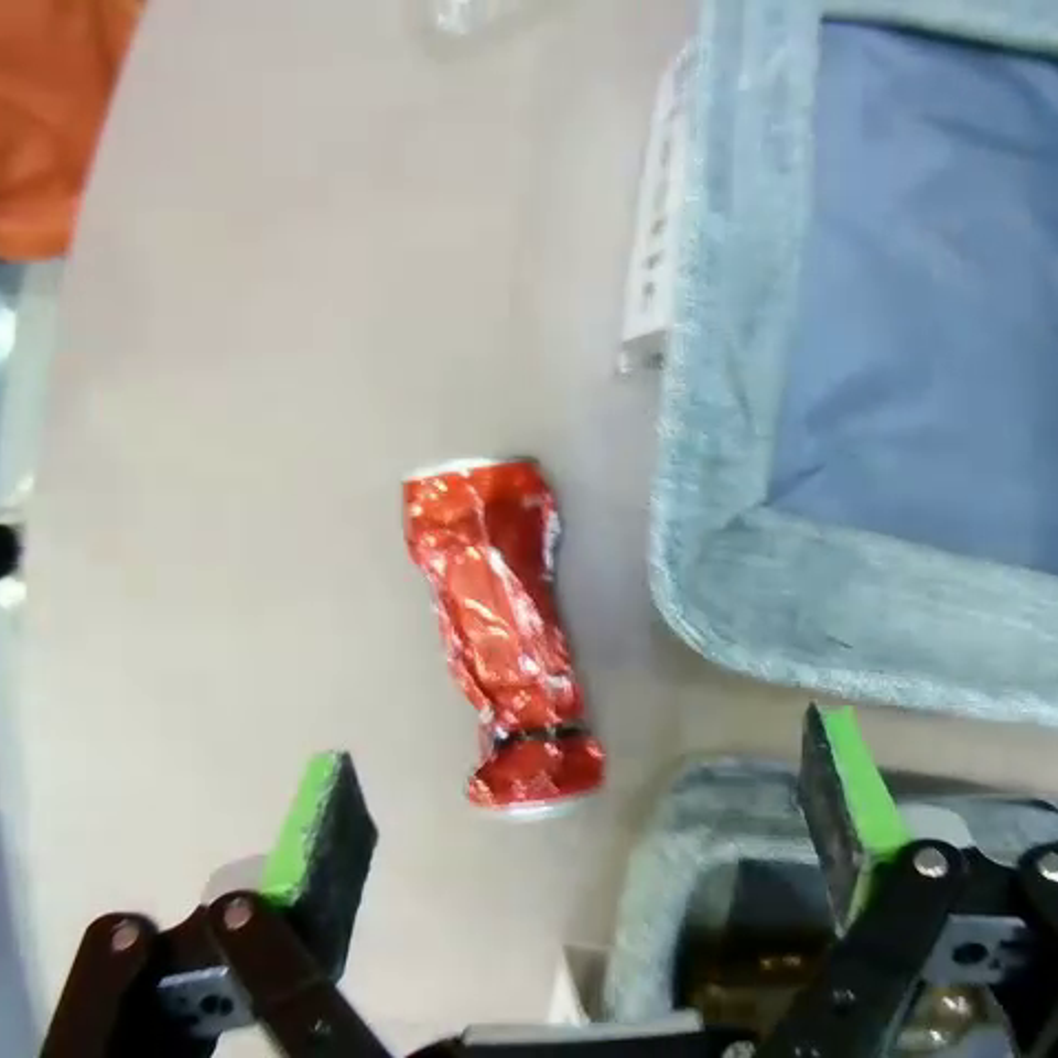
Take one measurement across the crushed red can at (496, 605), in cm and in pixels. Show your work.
Real size ≈ 11.9 cm
Edge pixels: (468, 460), (536, 808)
Apparent size = √((536 − 468)² + (808 − 460)²) = 355 px
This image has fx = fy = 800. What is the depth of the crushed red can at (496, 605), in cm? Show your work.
Distance from the camera = focal length × real size ÷ apparent size = 800 × 11.9 ÷ 355 = 26.8 cm
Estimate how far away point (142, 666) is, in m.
0.348
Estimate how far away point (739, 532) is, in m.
0.275
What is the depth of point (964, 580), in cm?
25.9
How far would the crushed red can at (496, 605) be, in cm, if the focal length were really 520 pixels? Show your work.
Distance from the camera = focal length × real size ÷ apparent size = 520 × 11.9 ÷ 355 = 17.4 cm
